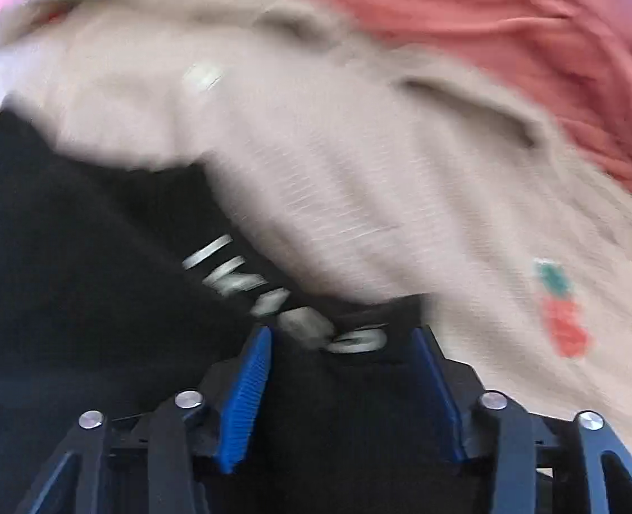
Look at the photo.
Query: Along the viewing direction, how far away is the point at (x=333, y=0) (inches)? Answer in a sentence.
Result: The camera is 10.2 inches from the point at (x=333, y=0).
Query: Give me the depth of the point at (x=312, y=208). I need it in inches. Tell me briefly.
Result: About 7.2 inches.
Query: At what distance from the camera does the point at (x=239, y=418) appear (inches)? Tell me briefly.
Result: Approximately 3.1 inches.
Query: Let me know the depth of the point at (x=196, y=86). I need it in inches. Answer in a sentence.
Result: That's 8.6 inches.
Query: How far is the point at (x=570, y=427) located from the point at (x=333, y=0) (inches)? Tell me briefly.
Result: Roughly 13.8 inches in a straight line.
